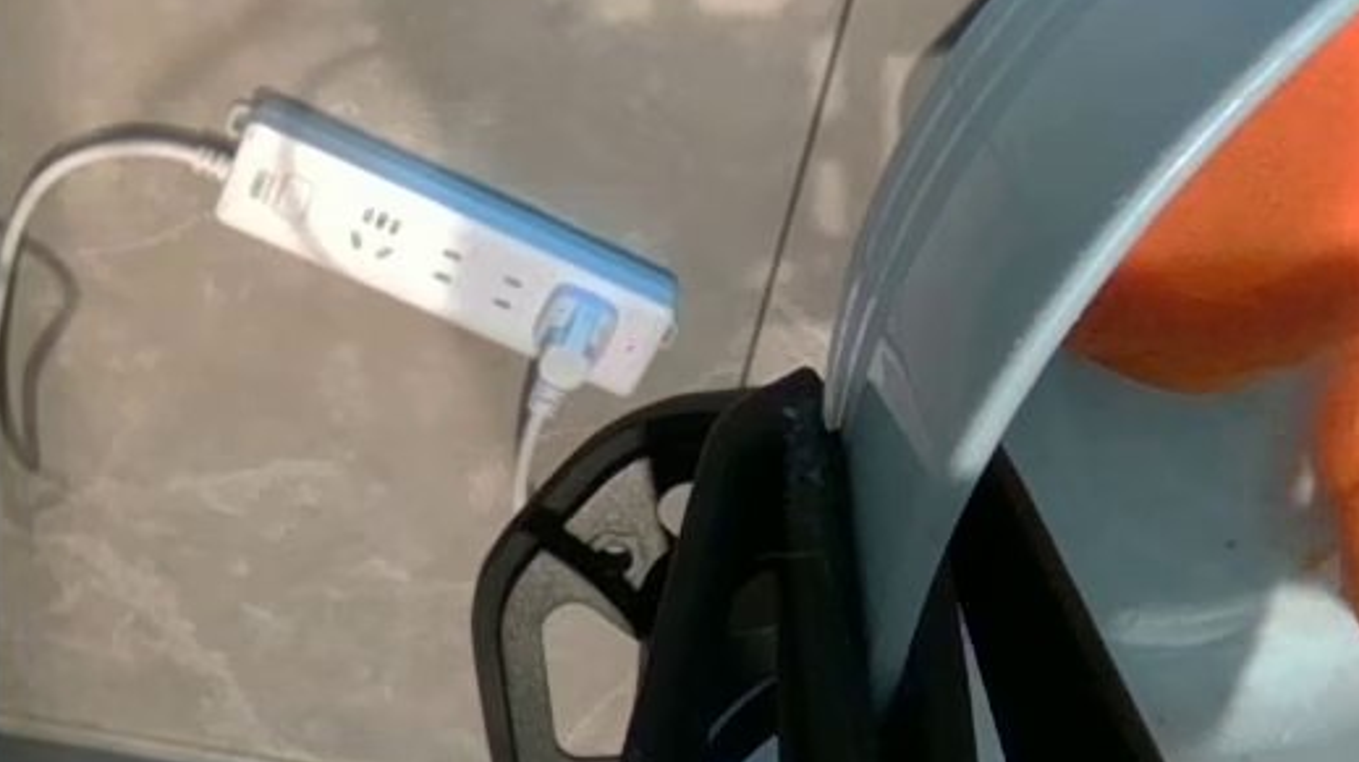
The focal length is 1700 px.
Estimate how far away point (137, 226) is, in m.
0.79
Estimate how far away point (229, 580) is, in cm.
91.6
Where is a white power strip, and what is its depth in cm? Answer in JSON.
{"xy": [449, 244], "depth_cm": 76.5}
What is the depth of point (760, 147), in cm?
76.9
